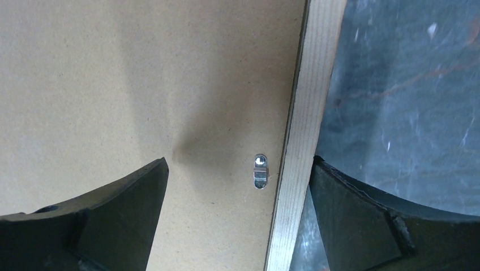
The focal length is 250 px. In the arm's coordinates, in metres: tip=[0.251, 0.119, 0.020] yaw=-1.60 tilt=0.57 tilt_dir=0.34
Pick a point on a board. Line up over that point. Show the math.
Board: at (142, 84)
Going straight down, the gripper lands at: (238, 159)
Offset right in the picture ≈ -0.059 m
Offset up in the picture ≈ 0.045 m
Picture right, in the arm's axes = (cos(yaw), sin(yaw)) = (cos(-1.60), sin(-1.60)) = (-0.029, -1.000)
Picture up, in the arm's axes = (-sin(yaw), cos(yaw)) = (1.000, -0.029)
Move = offset right · picture right + offset up · picture up = -0.059 · (-0.029, -1.000) + 0.045 · (1.000, -0.029) = (0.047, 0.058) m
New position = tip + move = (0.251, 0.119) + (0.047, 0.058) = (0.298, 0.177) m
Distance to move = √(0.047² + 0.058²) = 0.075 m
Lined up already (within 0.02 m)? 0.075 ≥ 0.02, so no
